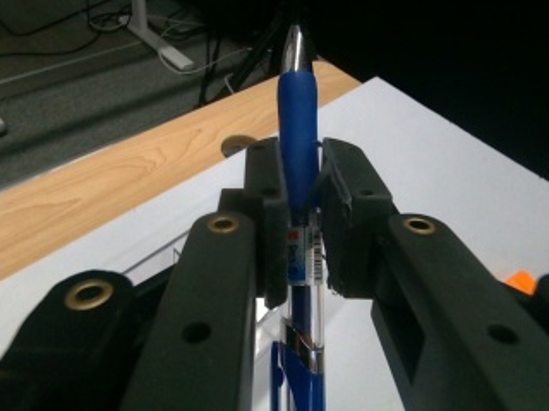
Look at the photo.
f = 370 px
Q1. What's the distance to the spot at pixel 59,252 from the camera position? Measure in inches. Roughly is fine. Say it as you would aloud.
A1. Eleven inches

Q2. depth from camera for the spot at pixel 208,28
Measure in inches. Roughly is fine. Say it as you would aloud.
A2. Seventy-four inches

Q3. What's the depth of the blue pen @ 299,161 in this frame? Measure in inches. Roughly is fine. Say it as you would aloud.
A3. Four inches

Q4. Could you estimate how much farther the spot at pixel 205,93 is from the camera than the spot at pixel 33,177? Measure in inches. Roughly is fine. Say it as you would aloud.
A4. Sixteen inches

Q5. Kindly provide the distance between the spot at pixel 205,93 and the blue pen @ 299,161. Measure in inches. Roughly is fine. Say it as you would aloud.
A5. Sixty inches

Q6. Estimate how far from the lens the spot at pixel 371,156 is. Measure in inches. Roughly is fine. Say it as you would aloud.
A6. Seventeen inches

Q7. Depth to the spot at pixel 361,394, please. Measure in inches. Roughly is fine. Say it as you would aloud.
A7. Ten inches

